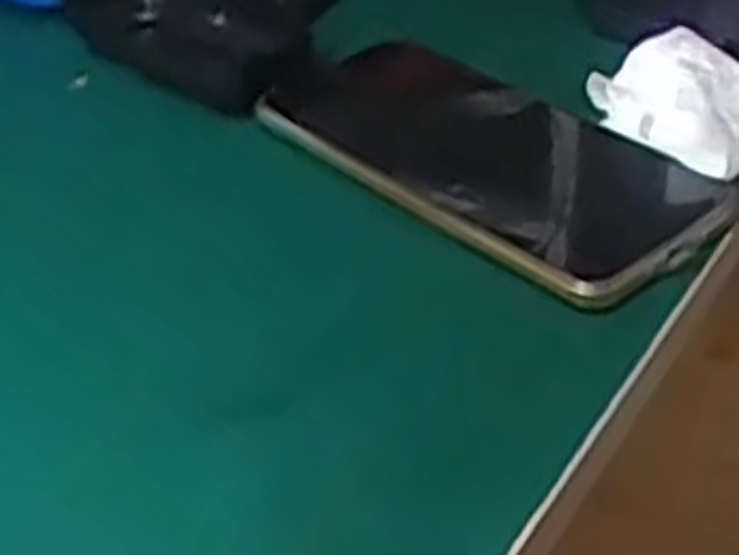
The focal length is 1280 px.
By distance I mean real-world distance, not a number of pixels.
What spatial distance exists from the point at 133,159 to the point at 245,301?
0.08 meters

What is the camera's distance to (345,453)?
342mm

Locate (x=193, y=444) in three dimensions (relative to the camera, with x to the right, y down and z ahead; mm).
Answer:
(-47, 44, 339)

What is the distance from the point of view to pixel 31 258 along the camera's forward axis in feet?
1.30

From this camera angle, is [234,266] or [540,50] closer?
[234,266]

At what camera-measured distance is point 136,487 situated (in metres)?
0.33

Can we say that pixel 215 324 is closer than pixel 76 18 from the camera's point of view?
Yes

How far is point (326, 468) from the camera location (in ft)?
1.11

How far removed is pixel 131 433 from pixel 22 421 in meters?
0.03

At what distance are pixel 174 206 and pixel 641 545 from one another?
0.78 m

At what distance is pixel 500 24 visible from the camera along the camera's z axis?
1.619 feet

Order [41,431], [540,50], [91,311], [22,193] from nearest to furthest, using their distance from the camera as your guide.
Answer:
[41,431], [91,311], [22,193], [540,50]

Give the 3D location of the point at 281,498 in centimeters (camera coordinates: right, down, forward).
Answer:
(-2.3, 5.7, 32.9)

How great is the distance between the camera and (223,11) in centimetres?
51.4

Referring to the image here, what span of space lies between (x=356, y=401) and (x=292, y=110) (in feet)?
0.47

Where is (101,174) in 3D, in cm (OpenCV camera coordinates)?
(-9.0, -3.5, 42.8)

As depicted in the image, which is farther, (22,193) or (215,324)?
(22,193)

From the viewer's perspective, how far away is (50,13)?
52.4 centimetres

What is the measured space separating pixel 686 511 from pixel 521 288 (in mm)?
771

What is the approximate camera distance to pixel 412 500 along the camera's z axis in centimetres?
32.9

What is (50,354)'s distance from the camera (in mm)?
366

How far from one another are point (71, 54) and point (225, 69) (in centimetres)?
7.5

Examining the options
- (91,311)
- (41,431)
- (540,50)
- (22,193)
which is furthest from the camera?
(540,50)
